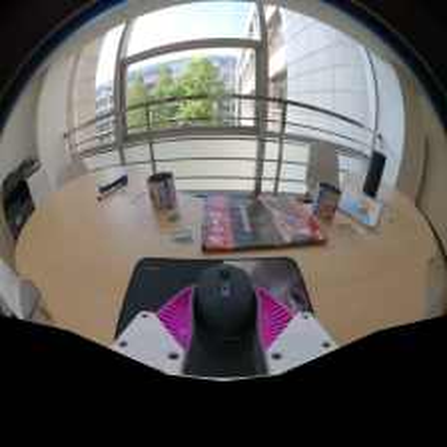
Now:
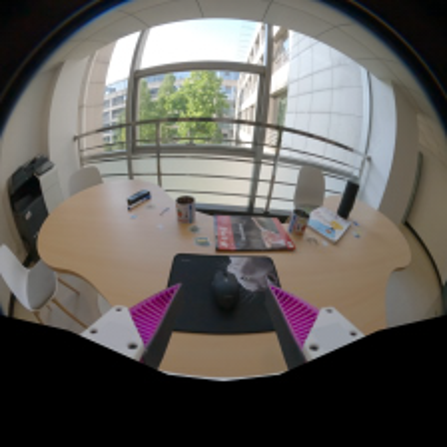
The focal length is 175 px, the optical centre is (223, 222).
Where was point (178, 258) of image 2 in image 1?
[141, 265]
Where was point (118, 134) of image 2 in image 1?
[107, 124]
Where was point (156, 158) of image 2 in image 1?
[149, 144]
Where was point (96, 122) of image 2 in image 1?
[85, 116]
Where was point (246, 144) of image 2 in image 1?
[247, 121]
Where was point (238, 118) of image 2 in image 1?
[237, 95]
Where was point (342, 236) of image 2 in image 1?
[377, 220]
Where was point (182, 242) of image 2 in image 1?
[153, 239]
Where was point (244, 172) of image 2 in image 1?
[247, 152]
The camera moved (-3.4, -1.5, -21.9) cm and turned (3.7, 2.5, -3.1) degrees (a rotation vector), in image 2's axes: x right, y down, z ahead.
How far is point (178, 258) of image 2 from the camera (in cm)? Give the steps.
Match in image 1: (141, 265)
Lens distortion: too large to triangulate
Estimated depth ≈ 50.0 cm
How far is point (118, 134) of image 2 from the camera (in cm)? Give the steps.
Match in image 1: (107, 124)
Lens distortion: too large to triangulate
Estimated depth ≈ 163.0 cm
